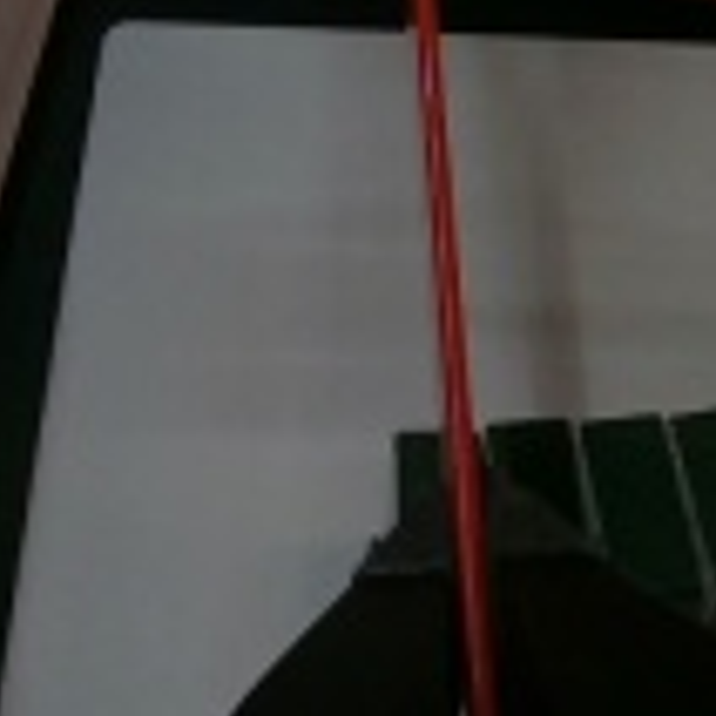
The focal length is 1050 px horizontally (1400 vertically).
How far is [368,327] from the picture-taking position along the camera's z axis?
26.6 cm

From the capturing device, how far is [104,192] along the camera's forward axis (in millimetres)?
284

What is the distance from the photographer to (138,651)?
227mm

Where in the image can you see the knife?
(435, 179)

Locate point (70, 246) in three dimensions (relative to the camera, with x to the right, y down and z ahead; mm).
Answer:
(-74, -22, 276)

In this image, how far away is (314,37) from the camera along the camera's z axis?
312mm

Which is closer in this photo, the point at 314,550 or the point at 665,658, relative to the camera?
the point at 665,658

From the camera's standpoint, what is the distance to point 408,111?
30.0cm

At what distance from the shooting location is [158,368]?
260mm

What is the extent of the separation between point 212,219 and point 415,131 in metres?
0.06

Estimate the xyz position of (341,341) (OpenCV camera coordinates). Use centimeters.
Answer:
(-0.4, -0.3, 26.4)

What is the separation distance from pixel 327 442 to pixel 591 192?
9.5cm

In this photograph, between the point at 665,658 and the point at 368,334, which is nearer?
the point at 665,658

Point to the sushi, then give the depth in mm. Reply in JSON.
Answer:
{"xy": [618, 516], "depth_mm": 204}

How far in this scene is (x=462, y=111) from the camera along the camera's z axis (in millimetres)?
300

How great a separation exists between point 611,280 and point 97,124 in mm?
145

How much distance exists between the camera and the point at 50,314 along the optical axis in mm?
267

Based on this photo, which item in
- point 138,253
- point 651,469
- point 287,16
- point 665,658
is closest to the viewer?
point 665,658

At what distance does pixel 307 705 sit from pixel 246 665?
5.63 inches
